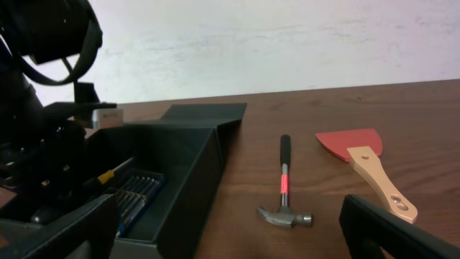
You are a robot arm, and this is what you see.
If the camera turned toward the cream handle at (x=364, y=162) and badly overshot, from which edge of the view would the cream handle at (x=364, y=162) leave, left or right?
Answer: left
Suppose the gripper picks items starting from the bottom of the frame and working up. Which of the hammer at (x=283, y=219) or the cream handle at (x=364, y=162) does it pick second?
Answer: the cream handle
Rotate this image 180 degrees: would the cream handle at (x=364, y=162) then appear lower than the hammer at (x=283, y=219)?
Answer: yes
